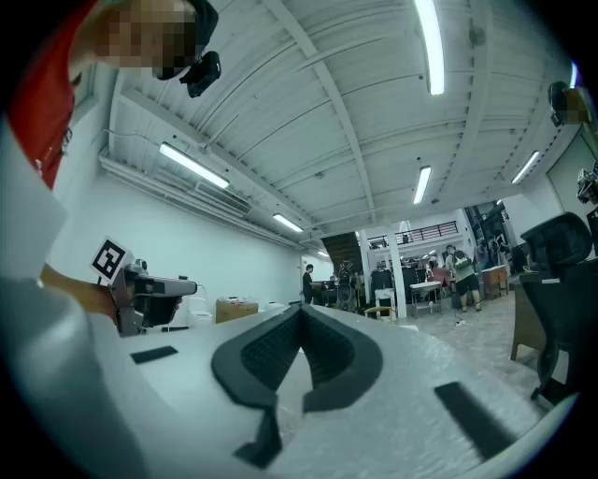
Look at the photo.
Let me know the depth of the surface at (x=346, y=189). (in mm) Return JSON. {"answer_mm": 2802}
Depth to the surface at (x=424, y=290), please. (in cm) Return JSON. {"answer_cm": 275.1}
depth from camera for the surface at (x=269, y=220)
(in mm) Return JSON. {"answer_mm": 3977}
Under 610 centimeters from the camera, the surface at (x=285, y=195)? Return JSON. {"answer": true}
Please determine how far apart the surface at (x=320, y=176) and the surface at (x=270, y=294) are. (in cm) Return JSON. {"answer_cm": 369.5}
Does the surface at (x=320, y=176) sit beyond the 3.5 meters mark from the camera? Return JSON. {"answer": false}
